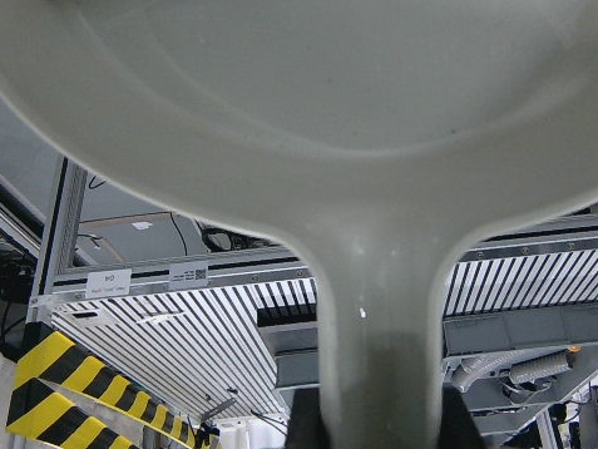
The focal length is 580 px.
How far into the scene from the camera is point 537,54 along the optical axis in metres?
0.186

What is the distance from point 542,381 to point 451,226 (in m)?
1.636

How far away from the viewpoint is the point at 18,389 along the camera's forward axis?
40.33 inches

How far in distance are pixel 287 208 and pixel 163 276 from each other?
921 millimetres

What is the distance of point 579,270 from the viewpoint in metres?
1.051

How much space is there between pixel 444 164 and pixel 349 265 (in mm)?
57

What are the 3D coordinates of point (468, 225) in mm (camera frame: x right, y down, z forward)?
(44, 0, 148)

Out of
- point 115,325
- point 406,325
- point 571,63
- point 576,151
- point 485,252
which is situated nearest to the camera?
point 406,325

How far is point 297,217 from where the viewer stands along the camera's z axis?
15.4 cm

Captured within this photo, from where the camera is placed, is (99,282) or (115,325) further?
(115,325)

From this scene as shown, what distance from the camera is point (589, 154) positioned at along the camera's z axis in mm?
157

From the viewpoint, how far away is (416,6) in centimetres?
18.8

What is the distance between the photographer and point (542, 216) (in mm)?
146

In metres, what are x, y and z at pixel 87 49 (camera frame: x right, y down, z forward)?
(-0.063, -0.052, 0.178)

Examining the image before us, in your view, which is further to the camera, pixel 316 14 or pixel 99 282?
pixel 99 282

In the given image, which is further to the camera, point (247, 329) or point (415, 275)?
point (247, 329)

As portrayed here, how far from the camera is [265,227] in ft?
0.494

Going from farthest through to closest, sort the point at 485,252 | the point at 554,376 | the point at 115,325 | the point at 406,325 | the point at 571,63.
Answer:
1. the point at 554,376
2. the point at 115,325
3. the point at 485,252
4. the point at 571,63
5. the point at 406,325

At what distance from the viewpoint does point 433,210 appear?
0.155 m

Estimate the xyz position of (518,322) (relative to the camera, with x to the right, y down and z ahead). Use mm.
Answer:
(458, 206, 1196)

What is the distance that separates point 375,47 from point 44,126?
0.343 ft

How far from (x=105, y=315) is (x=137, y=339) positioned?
0.462 feet

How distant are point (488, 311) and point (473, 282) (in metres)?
0.169
